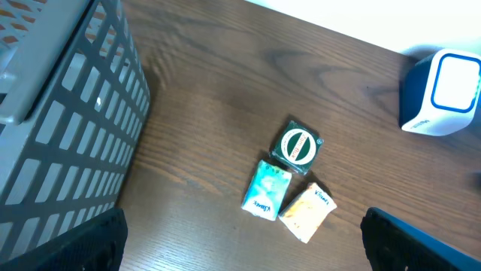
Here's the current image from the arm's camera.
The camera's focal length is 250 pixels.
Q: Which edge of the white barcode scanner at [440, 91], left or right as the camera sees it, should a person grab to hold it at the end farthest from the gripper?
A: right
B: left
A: A
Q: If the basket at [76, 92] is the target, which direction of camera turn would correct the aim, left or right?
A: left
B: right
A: A
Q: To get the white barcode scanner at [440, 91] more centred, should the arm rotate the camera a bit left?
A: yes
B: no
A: B
